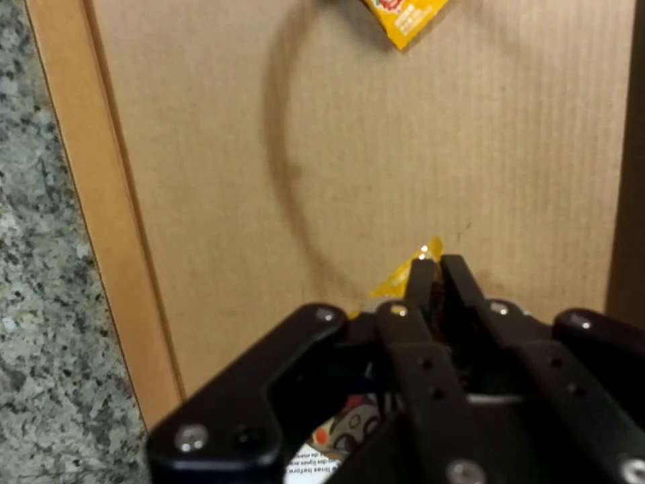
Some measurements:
the box located at <451, 148> depth from viewpoint (mm): 272
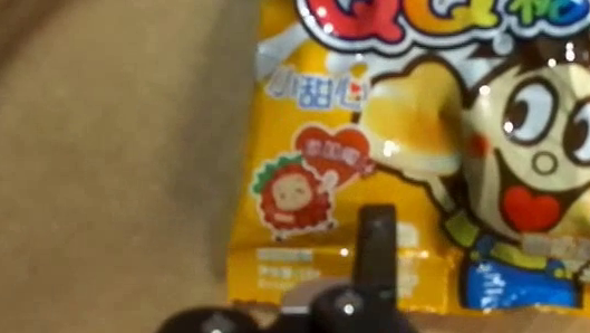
point <164, 291> depth from viewpoint (mm): 181
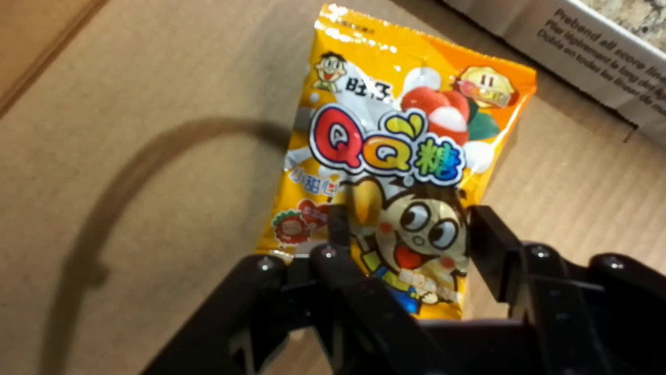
the boxed packet located at <390, 141> depth from viewpoint (mm): 147
